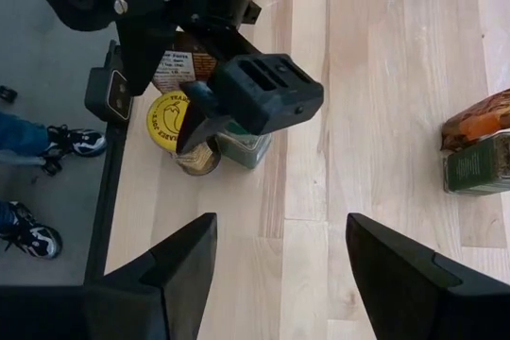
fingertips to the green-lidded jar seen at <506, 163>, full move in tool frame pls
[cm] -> 19.8 centimeters to the right; 2.7 centimeters down; 14.1 centimeters forward
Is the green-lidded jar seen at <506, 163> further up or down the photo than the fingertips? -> Up
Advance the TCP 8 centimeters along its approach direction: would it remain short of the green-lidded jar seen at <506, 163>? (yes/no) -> Yes
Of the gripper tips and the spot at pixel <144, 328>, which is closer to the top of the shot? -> The gripper tips
